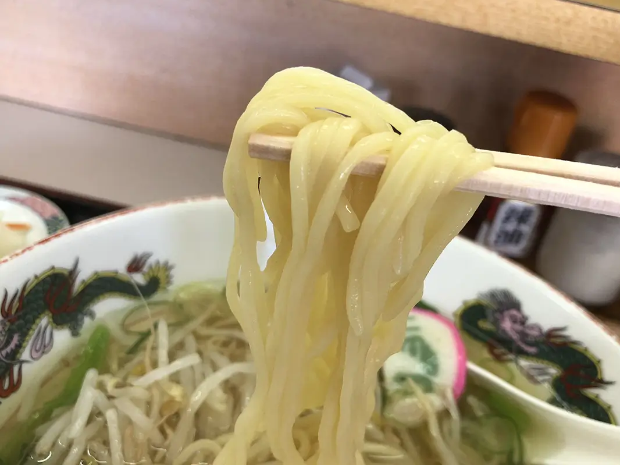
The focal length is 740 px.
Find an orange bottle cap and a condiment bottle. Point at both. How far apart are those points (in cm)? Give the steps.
Orange bottle cap: at (542, 124), depth ≈ 51.1 cm
Condiment bottle: at (533, 140), depth ≈ 51.7 cm
Gap in the image plane ≈ 1.1 cm
Depth gap = 51.7 - 51.1 = 0.6 cm
Distance = sqrt(gap in the image plane^2 + depth gap^2) = sqrt(1.1^2 + 0.6^2) = 1.3 cm
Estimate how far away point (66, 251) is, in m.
0.435
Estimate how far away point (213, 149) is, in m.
0.628
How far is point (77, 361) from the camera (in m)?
0.457
